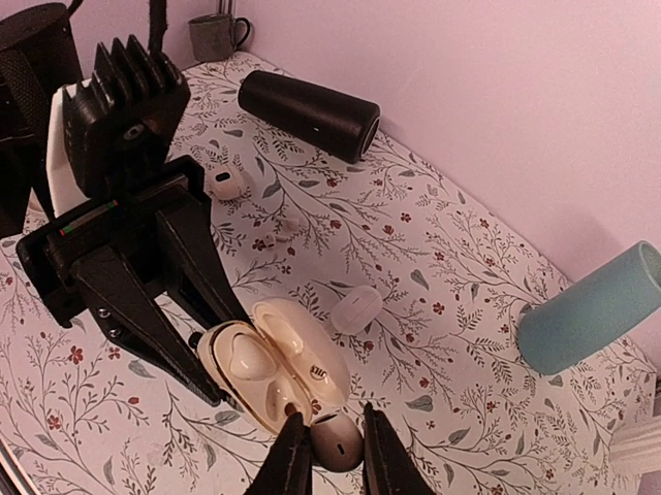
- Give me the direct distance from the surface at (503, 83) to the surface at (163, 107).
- 47.8 centimeters
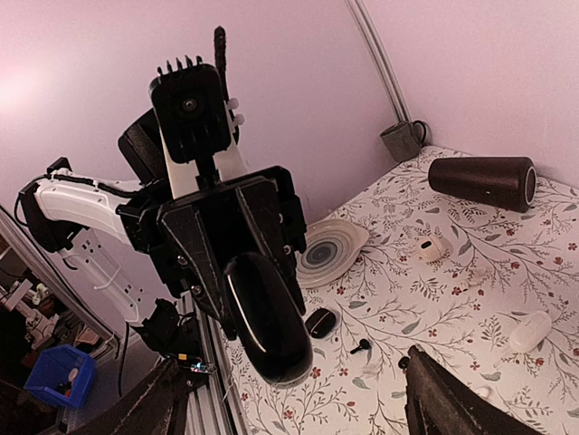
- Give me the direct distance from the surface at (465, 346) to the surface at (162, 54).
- 75.9 centimeters
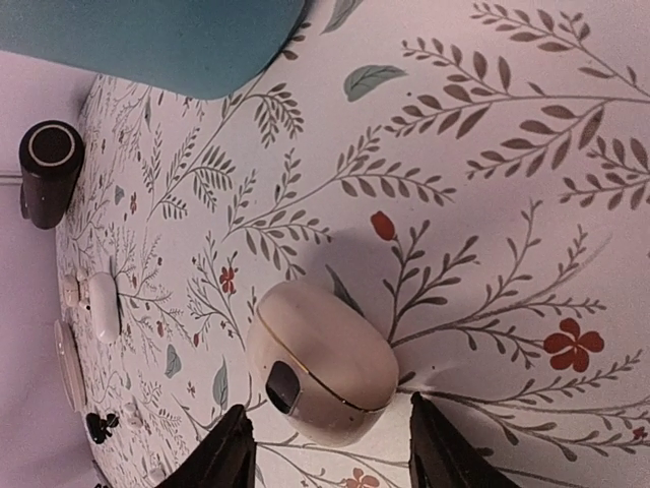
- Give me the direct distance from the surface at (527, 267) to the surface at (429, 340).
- 3.5 centimeters
